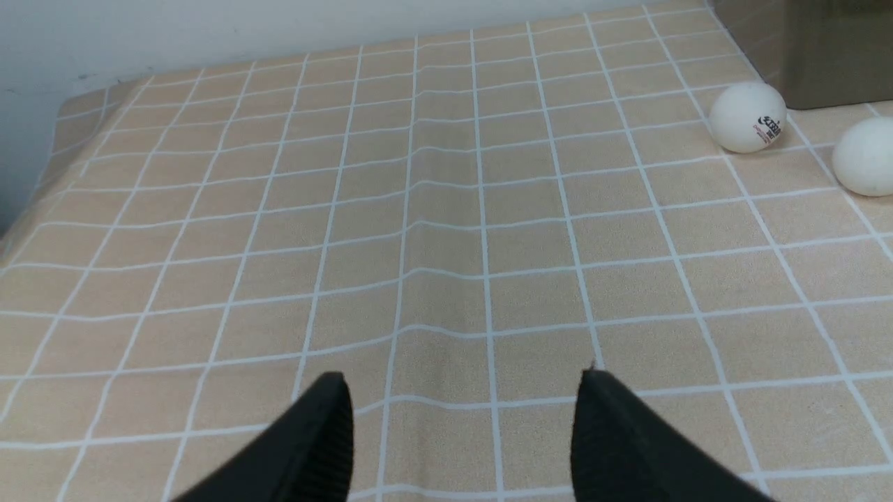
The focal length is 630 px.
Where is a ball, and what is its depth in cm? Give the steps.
Location: (748, 112)
Endpoints: (739, 83), (756, 150)
Span in pixels = sqrt((756 - 739)^2 + (150 - 83)^2) = 69 px
True span: about 3.9 cm
Depth = focal length * true span / span in pixels = 630 * 3.9 / 69 = 35.6 cm
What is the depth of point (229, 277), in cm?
36.2
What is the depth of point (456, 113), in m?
0.46
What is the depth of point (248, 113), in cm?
49.8
